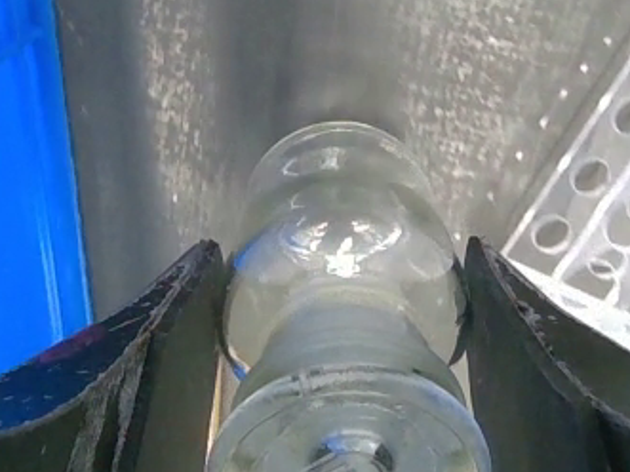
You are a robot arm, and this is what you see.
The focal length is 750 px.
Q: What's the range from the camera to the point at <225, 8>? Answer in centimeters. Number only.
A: 17.5
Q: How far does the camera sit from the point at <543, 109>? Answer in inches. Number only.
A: 7.4
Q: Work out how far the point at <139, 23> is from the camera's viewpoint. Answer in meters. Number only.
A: 0.177
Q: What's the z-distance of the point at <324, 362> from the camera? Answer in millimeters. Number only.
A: 101
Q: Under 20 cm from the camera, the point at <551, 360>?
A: Yes.
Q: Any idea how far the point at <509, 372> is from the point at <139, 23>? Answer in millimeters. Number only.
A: 123
